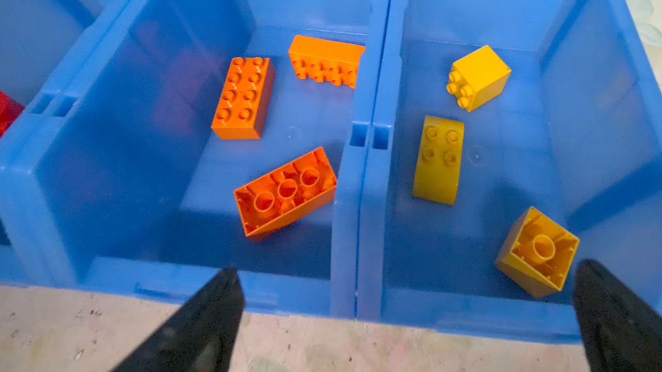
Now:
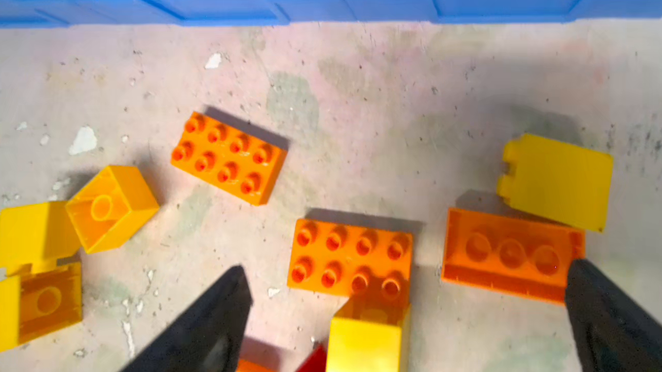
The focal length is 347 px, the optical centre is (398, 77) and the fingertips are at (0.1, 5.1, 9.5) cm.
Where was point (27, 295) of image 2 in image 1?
out of view
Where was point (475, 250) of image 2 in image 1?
out of view
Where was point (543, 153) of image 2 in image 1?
out of view
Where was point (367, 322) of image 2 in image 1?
out of view
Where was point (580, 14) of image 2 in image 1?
[561, 342]
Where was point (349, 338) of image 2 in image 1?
out of view
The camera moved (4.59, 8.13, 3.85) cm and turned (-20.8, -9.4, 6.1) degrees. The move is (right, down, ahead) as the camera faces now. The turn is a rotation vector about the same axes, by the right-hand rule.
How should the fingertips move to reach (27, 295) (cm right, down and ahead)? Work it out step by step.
Same point in image 1: out of view, so can't triangulate
Depth ≈ 18.5 cm
Right of the camera ≈ -19.9 cm
Down from the camera ≈ 10.9 cm
Offset = (right, down, depth) - fingertips = (-19.9, 10.9, 18.5) - (0.1, 5.1, 9.5) = (-20.0, 5.8, 9.0) cm
Would the fingertips close on that exact spot? no
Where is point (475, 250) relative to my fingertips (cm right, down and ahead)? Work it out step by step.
Same point in image 1: out of view, so can't triangulate
Depth ≈ 17.5 cm
Right of the camera ≈ 3.9 cm
Down from the camera ≈ 8.1 cm
Offset = (right, down, depth) - fingertips = (3.9, 8.1, 17.5) - (0.1, 5.1, 9.5) = (3.8, 3.0, 8.0) cm
Would the fingertips close on that exact spot? no
